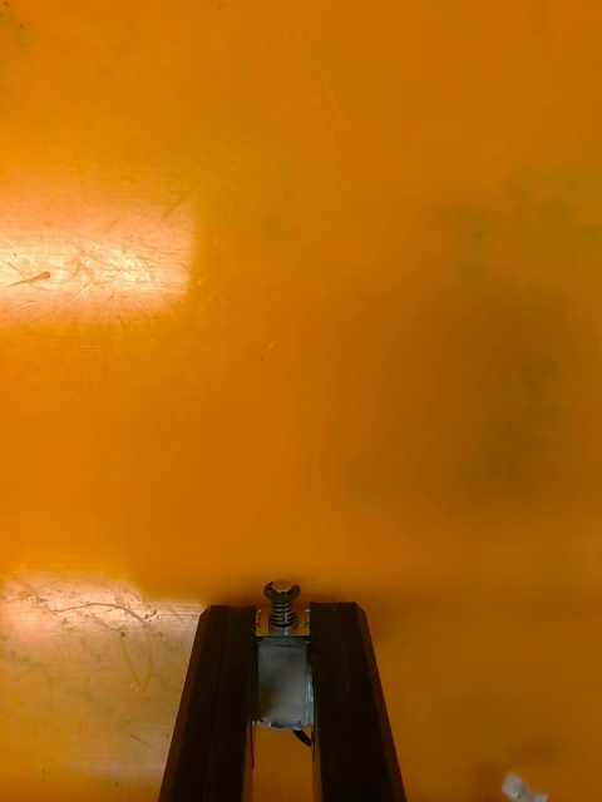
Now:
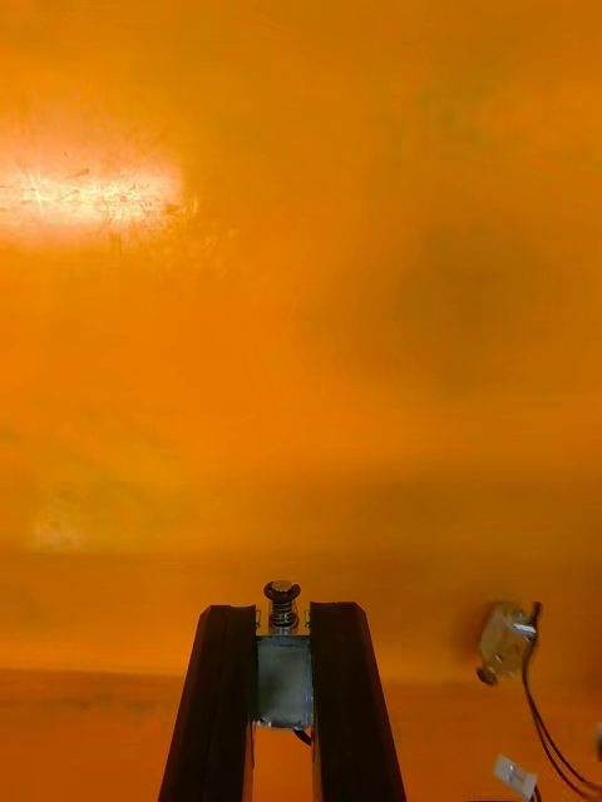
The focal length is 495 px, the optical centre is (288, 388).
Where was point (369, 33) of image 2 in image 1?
[459, 88]
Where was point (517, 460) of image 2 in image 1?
out of view
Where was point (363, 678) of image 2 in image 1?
on the gripper
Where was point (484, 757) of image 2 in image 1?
out of view
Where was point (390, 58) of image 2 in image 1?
[489, 122]
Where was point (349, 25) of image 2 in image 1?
[430, 77]
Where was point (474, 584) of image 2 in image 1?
out of view
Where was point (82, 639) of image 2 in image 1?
out of view
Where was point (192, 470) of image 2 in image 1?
hidden
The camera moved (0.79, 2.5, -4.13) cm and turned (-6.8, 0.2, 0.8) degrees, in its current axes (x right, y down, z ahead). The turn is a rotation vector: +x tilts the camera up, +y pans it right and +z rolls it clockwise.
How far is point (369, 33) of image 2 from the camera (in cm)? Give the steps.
Match in image 1: (459, 88)
Lens distortion: too large to triangulate
Depth ≈ 11.5 cm
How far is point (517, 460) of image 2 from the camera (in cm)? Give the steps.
Match in image 1: out of view, so can't triangulate
Depth ≈ 14.9 cm
